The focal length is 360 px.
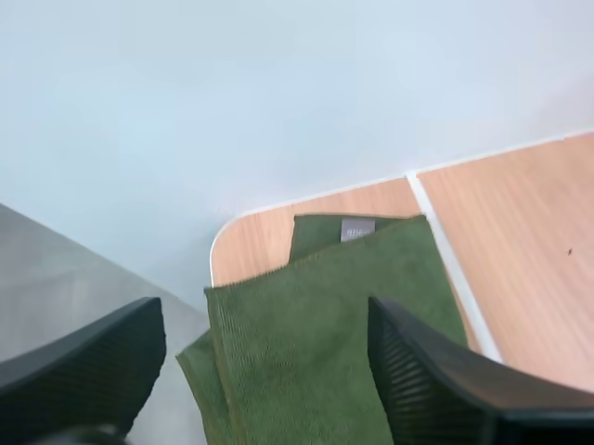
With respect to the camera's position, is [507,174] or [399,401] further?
[507,174]

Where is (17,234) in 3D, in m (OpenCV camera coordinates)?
(-0.890, 0.042, 1.110)

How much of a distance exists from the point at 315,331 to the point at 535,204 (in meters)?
0.203

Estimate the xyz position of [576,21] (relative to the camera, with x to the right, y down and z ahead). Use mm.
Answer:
(203, -148, 267)

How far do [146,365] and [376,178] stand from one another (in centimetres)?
24.1

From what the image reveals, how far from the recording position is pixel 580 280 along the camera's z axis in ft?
0.873

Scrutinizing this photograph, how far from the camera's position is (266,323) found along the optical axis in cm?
26.9

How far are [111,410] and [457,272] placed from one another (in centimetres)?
24.9

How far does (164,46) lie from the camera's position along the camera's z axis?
201mm

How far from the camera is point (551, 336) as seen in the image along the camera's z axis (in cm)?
25.4

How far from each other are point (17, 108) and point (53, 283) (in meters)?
1.020

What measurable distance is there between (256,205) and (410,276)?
0.138 m

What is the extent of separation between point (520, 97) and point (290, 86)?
21.6 centimetres

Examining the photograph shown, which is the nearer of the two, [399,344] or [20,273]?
[399,344]

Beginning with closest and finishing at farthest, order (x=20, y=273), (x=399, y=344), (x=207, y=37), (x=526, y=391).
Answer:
(x=526, y=391), (x=399, y=344), (x=207, y=37), (x=20, y=273)

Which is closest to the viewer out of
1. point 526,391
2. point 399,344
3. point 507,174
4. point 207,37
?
point 526,391

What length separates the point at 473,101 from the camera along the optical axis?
1.061ft

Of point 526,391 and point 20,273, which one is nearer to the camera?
point 526,391

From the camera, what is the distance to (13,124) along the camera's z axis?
228mm

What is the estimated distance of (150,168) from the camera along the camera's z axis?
309mm

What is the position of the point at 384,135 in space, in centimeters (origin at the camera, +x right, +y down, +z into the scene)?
(7.1, -7.5, 31.7)

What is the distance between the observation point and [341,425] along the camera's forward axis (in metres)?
0.244

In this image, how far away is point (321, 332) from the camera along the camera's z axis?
26.5 centimetres
